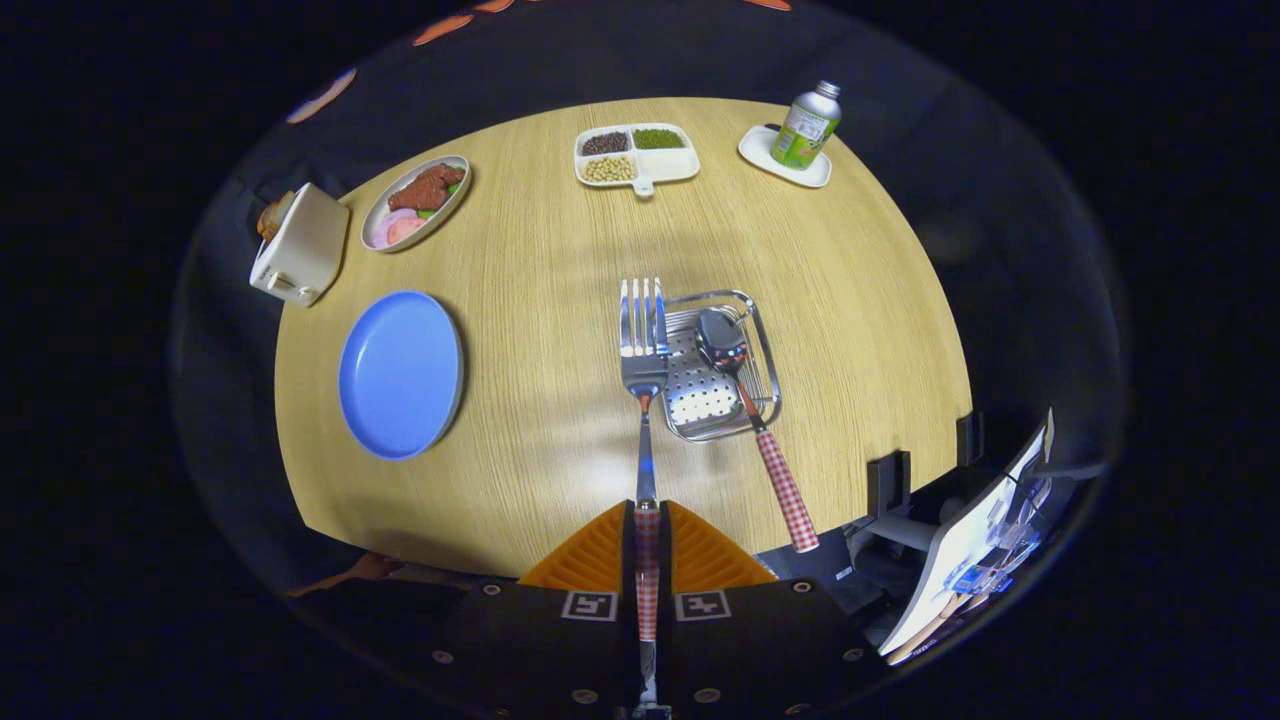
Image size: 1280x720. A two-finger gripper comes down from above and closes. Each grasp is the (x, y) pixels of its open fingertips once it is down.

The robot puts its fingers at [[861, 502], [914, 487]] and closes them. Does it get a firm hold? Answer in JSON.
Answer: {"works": true}

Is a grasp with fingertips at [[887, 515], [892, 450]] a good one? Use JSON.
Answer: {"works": true}

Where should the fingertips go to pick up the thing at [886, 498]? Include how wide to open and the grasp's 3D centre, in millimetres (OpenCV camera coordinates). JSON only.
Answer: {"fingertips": [[863, 494], [912, 475]], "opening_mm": 78, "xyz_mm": [266, 141, 268]}

